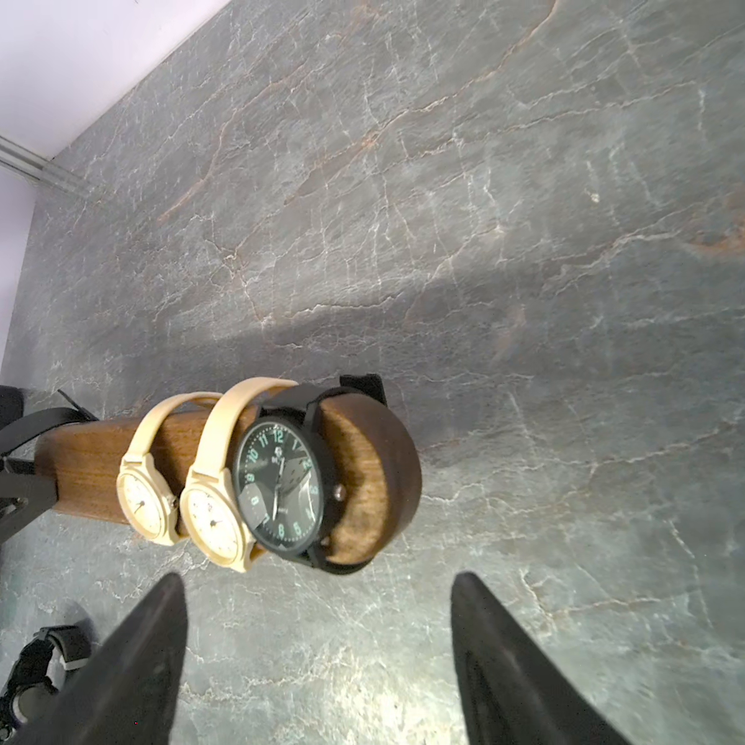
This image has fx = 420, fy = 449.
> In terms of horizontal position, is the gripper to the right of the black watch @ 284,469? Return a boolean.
True
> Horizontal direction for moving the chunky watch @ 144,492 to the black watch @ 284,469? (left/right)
right
